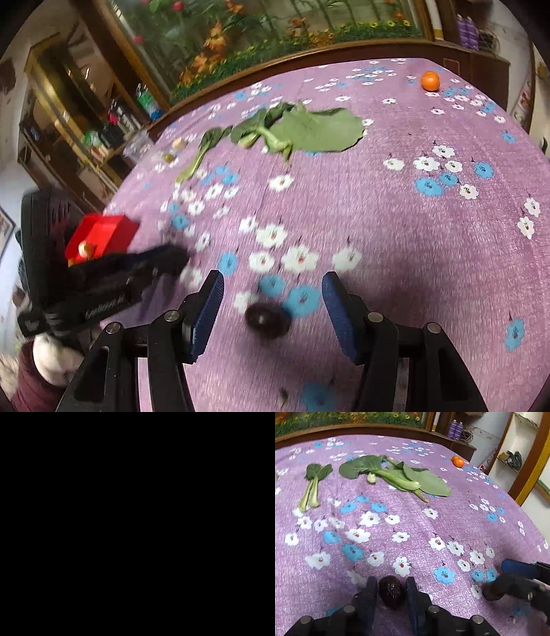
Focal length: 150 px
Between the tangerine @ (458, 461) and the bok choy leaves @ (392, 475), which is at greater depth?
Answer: The tangerine.
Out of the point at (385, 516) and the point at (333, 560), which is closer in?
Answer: The point at (333, 560).
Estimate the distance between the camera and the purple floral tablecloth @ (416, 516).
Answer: About 19.8 cm.
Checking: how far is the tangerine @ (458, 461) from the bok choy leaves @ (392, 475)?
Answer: About 29.5 cm.
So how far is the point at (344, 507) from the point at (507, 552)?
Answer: About 26.3 cm.
